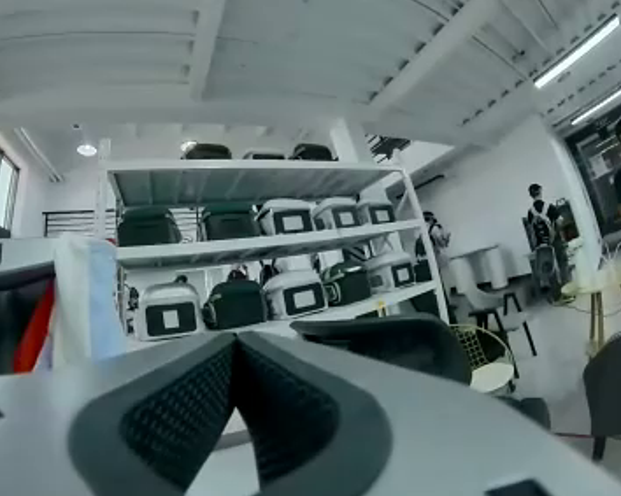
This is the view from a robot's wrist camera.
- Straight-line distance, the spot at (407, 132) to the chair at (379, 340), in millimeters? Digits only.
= 3367
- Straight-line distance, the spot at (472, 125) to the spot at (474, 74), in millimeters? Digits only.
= 1406
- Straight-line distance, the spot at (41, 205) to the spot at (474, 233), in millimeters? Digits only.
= 10735
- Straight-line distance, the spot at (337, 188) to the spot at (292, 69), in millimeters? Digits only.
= 1129
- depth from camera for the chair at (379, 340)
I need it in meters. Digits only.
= 0.432
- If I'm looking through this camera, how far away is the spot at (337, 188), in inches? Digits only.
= 83.6
